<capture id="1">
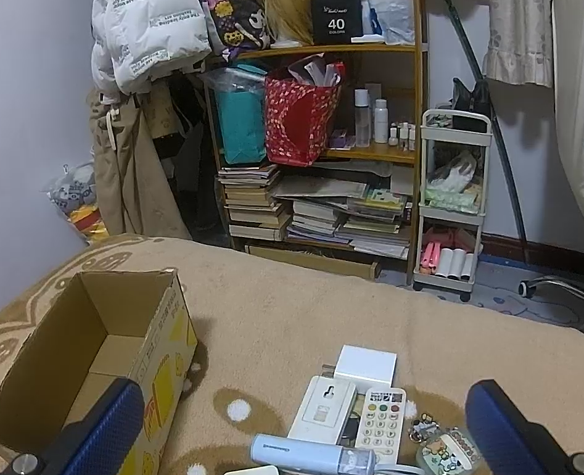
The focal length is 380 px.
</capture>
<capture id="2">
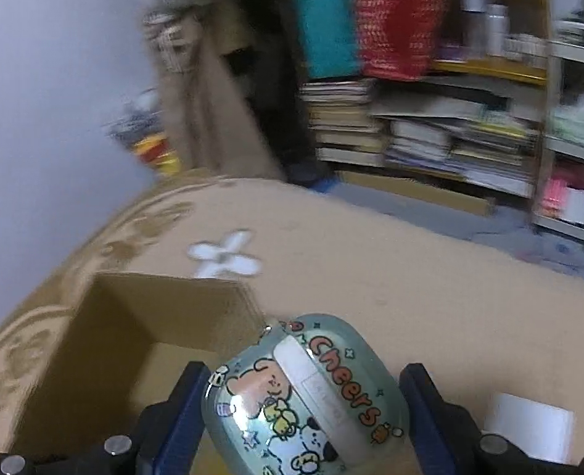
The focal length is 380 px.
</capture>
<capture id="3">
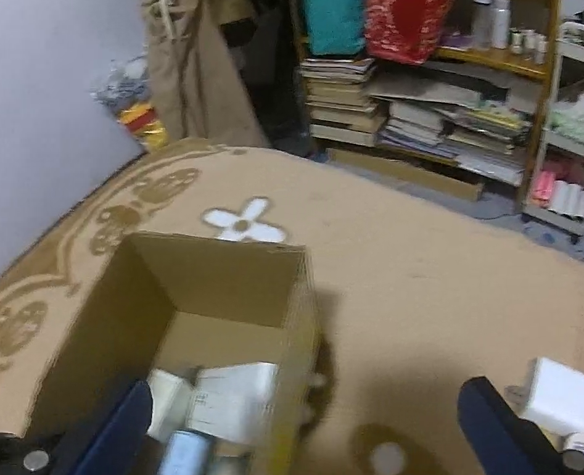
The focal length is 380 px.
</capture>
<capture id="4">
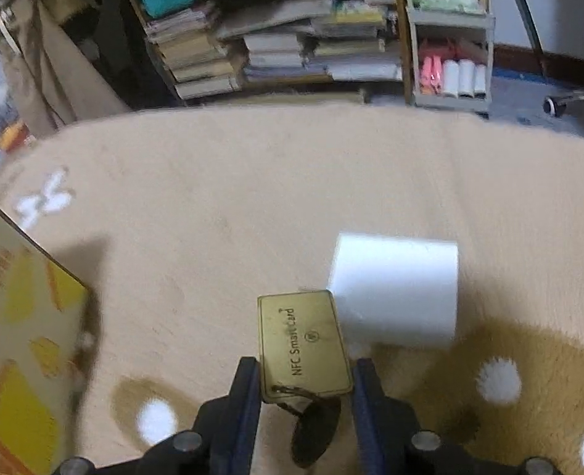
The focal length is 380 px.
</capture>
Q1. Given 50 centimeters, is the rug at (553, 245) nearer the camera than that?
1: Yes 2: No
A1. 1

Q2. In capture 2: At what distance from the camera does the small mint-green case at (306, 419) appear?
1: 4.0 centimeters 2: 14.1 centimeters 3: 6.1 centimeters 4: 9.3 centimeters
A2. 4

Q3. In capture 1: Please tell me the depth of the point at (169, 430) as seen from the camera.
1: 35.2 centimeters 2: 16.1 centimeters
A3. 1

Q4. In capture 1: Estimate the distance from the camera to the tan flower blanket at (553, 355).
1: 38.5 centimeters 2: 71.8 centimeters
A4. 1

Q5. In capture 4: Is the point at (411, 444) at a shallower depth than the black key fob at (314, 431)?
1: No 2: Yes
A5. 2

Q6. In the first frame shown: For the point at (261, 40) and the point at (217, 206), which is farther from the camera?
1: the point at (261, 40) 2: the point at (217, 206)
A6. 2

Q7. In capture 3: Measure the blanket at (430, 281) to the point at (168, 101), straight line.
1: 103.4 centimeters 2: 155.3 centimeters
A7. 1

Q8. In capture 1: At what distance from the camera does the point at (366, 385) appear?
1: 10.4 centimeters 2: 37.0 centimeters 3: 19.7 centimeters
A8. 2

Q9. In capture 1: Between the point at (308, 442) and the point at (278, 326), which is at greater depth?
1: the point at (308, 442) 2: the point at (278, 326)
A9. 2

